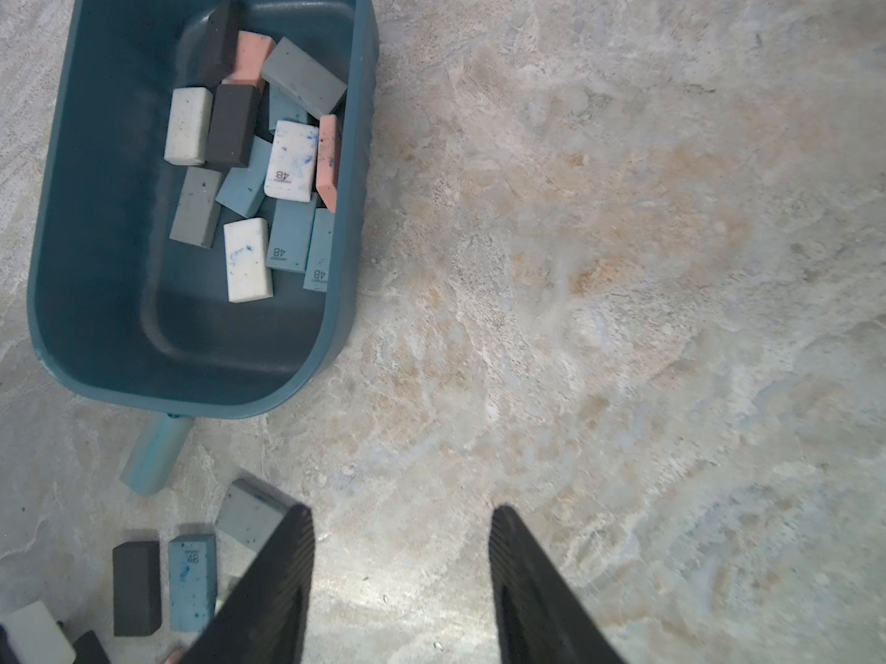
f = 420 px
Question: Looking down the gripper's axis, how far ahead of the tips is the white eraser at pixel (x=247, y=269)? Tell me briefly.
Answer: About 159 mm along the axis.

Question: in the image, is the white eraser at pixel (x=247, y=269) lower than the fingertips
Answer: No.

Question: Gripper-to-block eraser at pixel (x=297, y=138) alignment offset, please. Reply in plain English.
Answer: 64 mm left and 54 mm up to line up with the block eraser at pixel (x=297, y=138).

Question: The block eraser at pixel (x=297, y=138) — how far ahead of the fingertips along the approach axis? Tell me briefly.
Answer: Approx. 190 mm.

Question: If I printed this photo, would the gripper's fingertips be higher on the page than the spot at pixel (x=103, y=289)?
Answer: No.

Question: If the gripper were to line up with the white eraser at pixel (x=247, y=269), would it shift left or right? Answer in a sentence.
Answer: The answer is left.

